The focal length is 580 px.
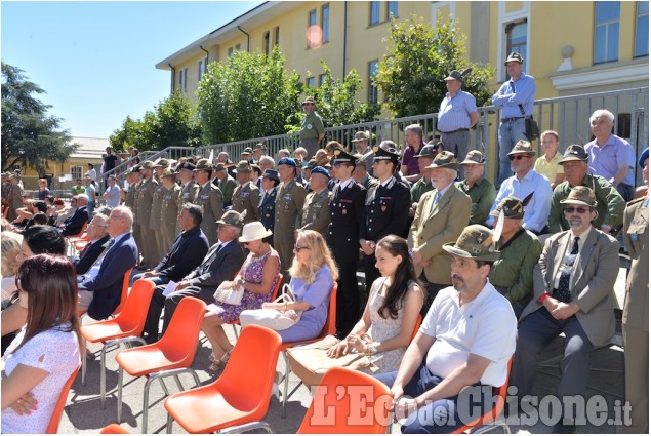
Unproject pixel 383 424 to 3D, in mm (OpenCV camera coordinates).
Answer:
(289, 1019, 2873)

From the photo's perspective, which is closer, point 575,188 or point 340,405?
point 340,405

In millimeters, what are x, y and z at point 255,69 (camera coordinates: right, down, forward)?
(-2438, -5199, 20312)

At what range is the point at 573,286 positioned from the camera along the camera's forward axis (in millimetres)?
4383

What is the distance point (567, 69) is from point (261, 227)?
12255mm

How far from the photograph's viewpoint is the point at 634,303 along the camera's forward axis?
3.98m

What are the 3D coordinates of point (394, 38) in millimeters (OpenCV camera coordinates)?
(1678, -4382, 14188)

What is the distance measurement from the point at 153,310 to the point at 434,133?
5.18 meters

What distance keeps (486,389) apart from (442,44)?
1251 cm

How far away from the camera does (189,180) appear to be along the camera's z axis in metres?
10.6

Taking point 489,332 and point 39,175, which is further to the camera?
point 39,175

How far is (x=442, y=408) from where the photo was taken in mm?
3215

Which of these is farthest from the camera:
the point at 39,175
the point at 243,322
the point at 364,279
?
the point at 39,175

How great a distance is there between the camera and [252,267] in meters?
5.68

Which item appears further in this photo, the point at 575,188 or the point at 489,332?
the point at 575,188

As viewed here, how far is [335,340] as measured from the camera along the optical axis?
453 cm

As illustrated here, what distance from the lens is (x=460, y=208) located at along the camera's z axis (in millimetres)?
5391

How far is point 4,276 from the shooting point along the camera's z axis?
188 inches

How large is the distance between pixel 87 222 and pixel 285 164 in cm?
671

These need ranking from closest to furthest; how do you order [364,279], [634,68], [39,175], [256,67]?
[364,279] → [634,68] → [256,67] → [39,175]

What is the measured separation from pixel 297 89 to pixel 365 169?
1482 cm

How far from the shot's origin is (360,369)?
12.9 feet

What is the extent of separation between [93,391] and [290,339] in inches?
75.7
